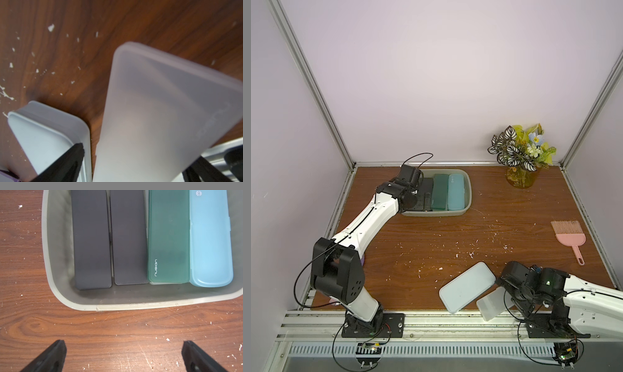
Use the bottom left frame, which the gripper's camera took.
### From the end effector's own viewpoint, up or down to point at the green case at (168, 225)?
up

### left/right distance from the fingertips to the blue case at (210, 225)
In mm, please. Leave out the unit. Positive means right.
162

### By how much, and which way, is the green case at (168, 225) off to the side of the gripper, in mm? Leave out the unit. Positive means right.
82

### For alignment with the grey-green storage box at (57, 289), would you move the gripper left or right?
left

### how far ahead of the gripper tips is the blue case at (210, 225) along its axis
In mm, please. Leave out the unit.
171

